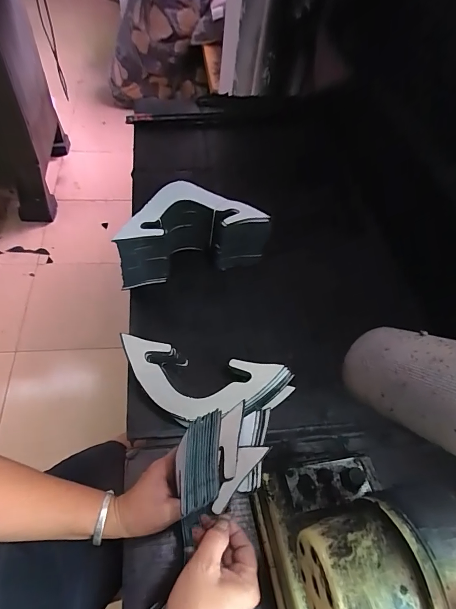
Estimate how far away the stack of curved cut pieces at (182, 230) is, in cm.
67.2
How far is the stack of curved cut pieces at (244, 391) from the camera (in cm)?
54.2
